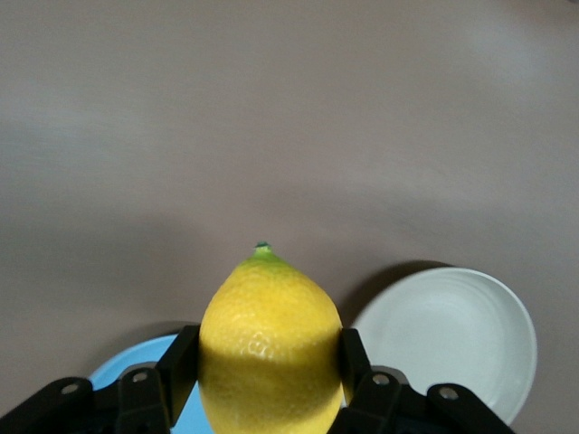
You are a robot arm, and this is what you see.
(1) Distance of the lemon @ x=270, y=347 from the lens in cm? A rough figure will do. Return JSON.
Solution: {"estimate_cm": 13}
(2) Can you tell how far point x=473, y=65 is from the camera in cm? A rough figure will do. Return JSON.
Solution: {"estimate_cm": 31}
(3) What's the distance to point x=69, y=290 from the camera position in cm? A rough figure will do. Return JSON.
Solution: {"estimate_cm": 29}
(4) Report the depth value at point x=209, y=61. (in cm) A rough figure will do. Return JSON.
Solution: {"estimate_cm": 28}
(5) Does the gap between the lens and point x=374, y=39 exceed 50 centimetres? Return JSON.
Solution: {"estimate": false}
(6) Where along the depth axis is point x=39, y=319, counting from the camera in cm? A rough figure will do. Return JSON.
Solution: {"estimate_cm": 29}
